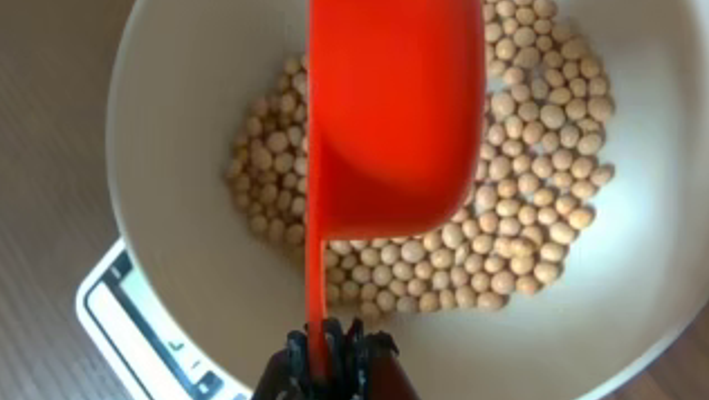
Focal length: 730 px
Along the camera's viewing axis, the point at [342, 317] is 24.0 centimeters out.
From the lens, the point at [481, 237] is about 23.3 centimeters away.
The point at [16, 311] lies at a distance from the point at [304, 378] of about 27.4 centimeters.
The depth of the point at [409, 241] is 23.9 centimeters.
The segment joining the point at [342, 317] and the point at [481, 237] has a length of 5.2 centimeters.
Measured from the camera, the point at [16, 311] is 32.1 centimeters away.
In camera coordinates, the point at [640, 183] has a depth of 22.1 centimeters.
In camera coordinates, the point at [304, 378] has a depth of 9.0 centimeters.
